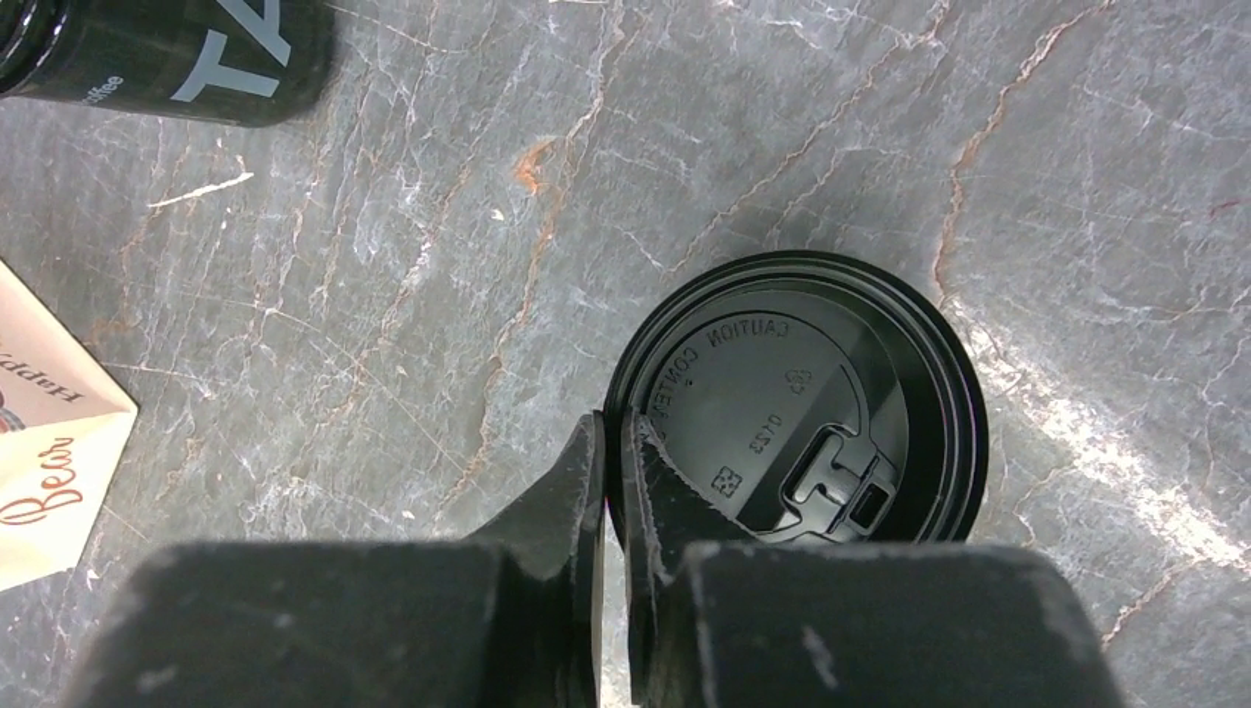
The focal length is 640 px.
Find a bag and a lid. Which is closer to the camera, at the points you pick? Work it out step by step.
Bag: at (67, 412), depth ≈ 28.5 cm
Lid: at (797, 369), depth ≈ 15.2 cm
Depths: 15.2 < 28.5
Answer: lid
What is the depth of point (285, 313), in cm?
26.7
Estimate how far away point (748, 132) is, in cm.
19.1
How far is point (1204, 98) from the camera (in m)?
0.152
